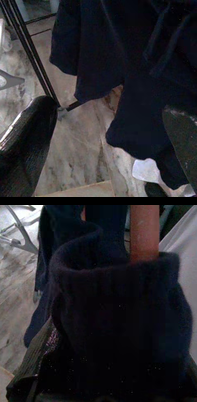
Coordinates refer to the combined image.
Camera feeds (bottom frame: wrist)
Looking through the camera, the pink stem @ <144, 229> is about 6.1 centimeters away.
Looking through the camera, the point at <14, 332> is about 70.6 centimeters away.
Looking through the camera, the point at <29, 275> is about 87.4 centimeters away.
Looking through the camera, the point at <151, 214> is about 6.1 centimeters away.
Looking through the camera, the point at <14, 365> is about 64.6 centimeters away.
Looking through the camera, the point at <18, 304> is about 77.5 centimeters away.
